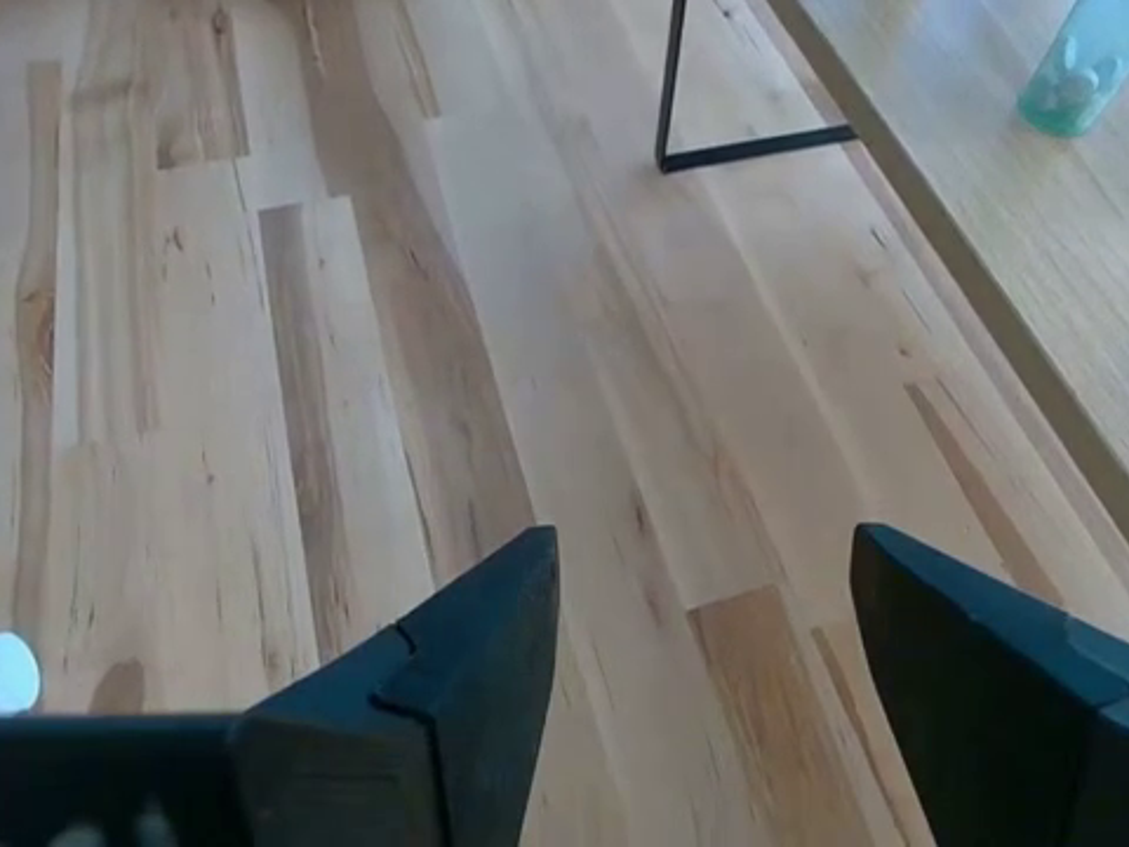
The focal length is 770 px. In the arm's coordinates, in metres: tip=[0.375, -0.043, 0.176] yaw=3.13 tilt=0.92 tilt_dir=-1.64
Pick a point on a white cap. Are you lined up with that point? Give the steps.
White cap: at (1, 669)
Where the gripper would land if lowered vertically: (639, 760)
Error right in the picture ≈ -0.207 m
Error up in the picture ≈ 0.020 m
Picture right, in the arm's axes = (cos(yaw), sin(yaw)) = (cos(3.13), sin(3.13)) = (-1.000, 0.012)
Picture up, in the arm's axes = (-sin(yaw), cos(yaw)) = (-0.012, -1.000)
Move = error right × picture right + error up × picture up = -0.207 × (-1.000, 0.012) + 0.020 × (-0.012, -1.000) = (0.207, -0.022) m
Target = tip + move = (0.375, -0.043) + (0.207, -0.022) = (0.582, -0.065) m
Distance to move = √(0.207² + (-0.022)²) = 0.208 m
Lined up (within 0.02 m)? 0.208 ≥ 0.02, so no
